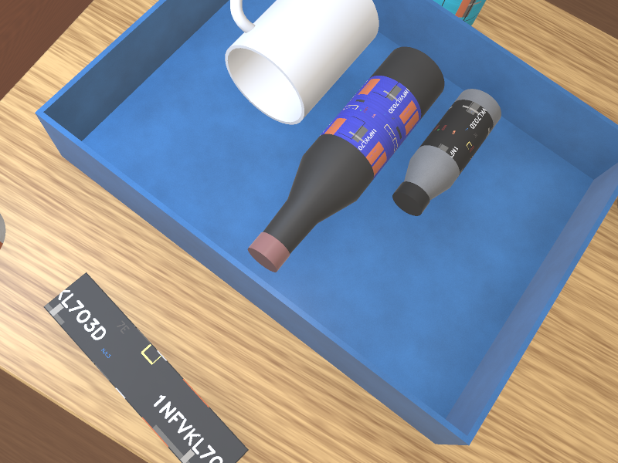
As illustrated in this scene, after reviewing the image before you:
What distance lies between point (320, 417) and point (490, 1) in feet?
1.519

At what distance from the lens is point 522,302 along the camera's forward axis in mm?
513

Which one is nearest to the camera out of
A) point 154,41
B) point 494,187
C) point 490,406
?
point 490,406

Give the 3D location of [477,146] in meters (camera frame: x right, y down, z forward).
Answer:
(0.151, -0.077, 0.536)

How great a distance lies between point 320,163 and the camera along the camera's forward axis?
1.593 feet

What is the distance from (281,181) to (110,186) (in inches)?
5.74

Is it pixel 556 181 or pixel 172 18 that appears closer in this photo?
pixel 172 18

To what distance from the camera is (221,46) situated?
0.576 meters

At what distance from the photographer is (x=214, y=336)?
49.0cm

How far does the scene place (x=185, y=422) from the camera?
1.413ft

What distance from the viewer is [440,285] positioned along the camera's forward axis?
52.3cm

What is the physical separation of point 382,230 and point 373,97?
116 millimetres

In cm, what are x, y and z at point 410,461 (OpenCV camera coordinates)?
(8.1, 18.3, 47.5)

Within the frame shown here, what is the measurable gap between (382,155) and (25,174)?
0.308 metres

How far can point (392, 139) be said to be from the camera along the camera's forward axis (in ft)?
1.666

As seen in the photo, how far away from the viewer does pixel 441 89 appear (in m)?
0.542

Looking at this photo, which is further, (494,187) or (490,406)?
(494,187)

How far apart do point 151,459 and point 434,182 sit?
0.319 meters

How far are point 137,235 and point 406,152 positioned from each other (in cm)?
25.6

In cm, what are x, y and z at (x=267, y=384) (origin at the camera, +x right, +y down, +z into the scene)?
(-3.3, 12.4, 48.2)

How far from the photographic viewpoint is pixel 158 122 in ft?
1.781

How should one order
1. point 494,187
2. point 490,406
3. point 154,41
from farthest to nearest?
1. point 494,187
2. point 154,41
3. point 490,406
